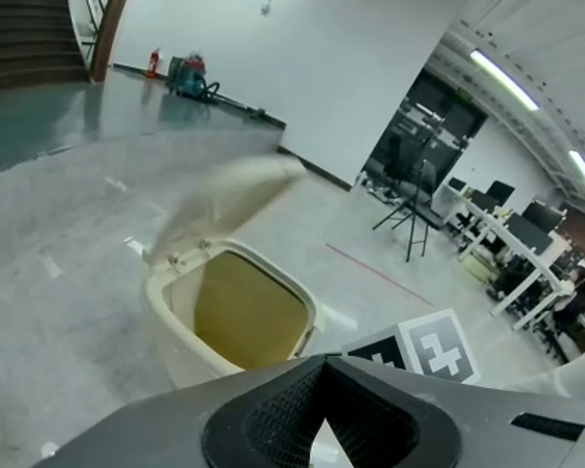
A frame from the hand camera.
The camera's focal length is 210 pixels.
3D dist point (x=375, y=237) to point (x=313, y=184) = 2.8 ft
point (x=375, y=237)-point (x=495, y=205) closer to camera = Point (x=375, y=237)
closer to camera (point (x=298, y=70) vs point (x=162, y=248)) = Point (x=162, y=248)
measured depth of point (x=323, y=251) = 4.0 ft
further back: point (x=427, y=149) or point (x=313, y=184) = Point (x=427, y=149)
3D dist point (x=323, y=251) to point (x=427, y=149) = 13.1 ft
